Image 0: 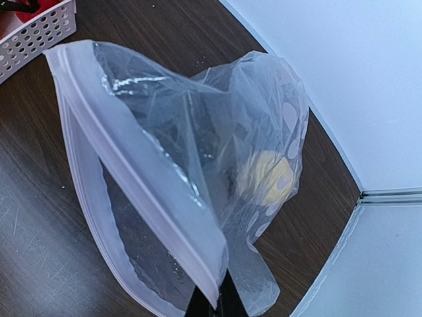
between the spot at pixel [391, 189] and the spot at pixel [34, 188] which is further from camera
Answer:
the spot at pixel [391, 189]
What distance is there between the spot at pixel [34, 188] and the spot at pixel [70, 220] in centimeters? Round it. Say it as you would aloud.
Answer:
seven centimetres
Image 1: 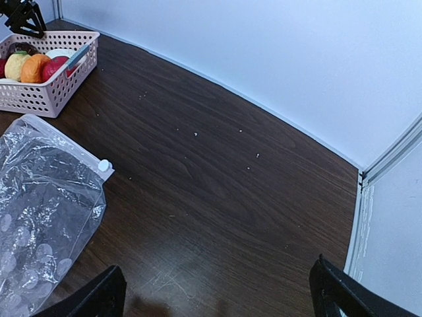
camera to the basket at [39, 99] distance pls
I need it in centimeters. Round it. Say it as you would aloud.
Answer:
twenty-nine centimetres
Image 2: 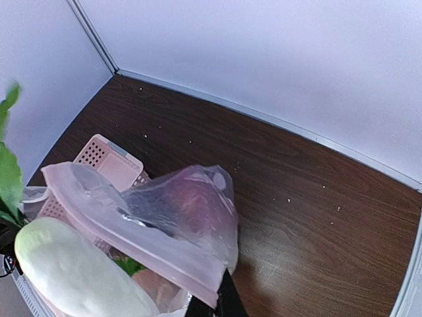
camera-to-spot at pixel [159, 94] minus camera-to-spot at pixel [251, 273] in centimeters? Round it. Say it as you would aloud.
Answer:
twenty-nine centimetres
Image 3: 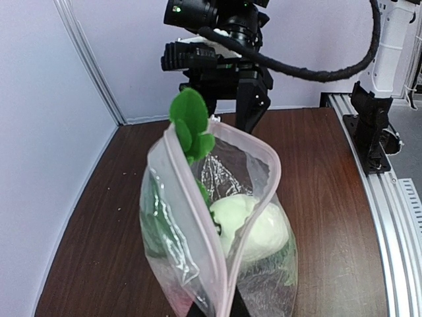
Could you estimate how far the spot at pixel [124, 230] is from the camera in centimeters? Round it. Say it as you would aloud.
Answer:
forty-four centimetres
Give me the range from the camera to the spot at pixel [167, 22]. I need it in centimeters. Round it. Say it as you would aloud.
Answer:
twenty-four centimetres
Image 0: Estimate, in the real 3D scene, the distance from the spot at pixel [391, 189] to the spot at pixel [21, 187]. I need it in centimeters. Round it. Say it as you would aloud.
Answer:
seventy-three centimetres
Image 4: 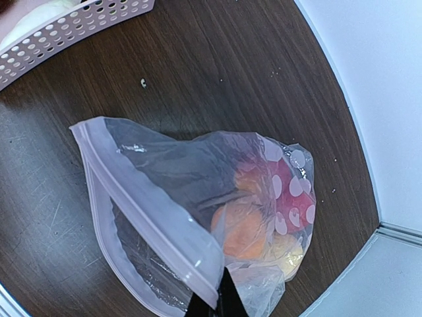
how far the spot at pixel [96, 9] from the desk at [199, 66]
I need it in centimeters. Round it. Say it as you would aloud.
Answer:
sixteen centimetres
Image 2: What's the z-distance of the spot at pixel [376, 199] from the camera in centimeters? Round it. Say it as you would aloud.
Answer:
forty centimetres
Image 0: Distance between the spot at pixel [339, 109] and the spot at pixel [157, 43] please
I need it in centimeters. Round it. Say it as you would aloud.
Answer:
thirty-eight centimetres
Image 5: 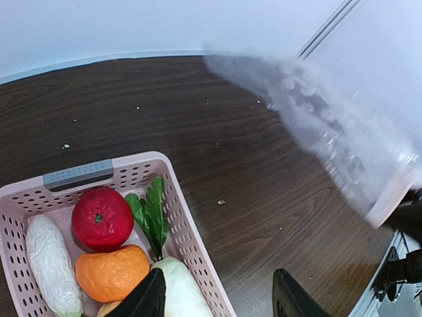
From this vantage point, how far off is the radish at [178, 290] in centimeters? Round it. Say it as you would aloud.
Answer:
twenty-two centimetres
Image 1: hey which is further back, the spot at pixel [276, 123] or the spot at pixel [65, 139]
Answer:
the spot at pixel [276, 123]
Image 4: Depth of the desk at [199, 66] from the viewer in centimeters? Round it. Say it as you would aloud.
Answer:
twenty-nine centimetres
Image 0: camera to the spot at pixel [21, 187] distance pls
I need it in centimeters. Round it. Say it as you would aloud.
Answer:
twenty-two centimetres
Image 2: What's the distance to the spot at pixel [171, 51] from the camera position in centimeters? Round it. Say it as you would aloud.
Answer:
fifty-eight centimetres
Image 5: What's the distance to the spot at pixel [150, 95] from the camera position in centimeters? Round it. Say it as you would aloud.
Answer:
thirty-eight centimetres
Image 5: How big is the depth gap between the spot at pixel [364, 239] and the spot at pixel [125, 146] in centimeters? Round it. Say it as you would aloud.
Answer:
fifteen centimetres
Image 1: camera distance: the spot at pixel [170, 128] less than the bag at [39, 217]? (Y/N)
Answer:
N
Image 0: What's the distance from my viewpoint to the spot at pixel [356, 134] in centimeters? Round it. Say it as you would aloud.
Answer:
forty-two centimetres
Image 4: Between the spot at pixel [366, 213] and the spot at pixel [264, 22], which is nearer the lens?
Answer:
the spot at pixel [264, 22]
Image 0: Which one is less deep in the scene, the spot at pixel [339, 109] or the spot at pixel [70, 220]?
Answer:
the spot at pixel [70, 220]
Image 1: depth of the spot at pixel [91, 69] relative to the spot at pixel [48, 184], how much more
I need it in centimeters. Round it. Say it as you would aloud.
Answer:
nineteen centimetres
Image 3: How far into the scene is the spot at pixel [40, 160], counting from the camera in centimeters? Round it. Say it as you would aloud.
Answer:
forty-four centimetres
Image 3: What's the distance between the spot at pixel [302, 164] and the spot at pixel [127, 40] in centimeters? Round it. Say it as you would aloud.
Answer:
fifty-eight centimetres
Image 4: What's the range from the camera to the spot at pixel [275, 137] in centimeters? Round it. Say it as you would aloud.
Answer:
thirty-four centimetres
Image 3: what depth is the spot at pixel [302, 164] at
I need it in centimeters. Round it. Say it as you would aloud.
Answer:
forty-six centimetres
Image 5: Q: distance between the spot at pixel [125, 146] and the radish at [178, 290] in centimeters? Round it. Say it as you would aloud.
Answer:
twenty-two centimetres
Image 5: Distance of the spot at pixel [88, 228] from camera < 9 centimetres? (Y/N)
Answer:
N
